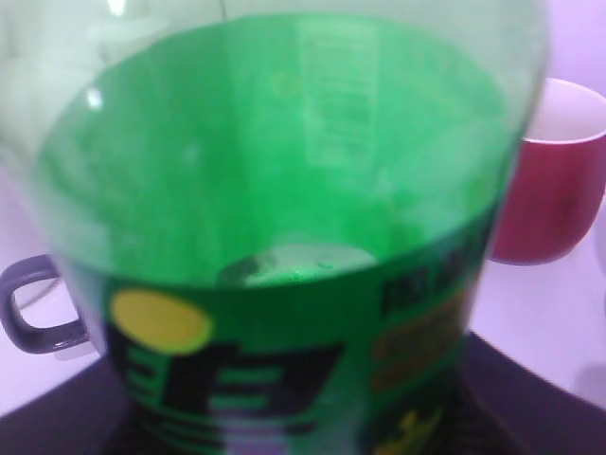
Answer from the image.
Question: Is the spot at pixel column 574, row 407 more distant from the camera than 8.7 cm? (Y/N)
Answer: N

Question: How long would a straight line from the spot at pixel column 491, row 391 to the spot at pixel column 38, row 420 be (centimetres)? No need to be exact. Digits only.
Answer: 6

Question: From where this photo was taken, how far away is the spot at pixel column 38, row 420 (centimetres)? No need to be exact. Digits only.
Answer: 6

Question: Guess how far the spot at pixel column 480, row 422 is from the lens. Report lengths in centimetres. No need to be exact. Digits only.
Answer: 6

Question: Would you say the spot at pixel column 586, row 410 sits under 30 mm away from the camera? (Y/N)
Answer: N

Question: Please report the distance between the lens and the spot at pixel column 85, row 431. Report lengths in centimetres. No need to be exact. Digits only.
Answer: 6

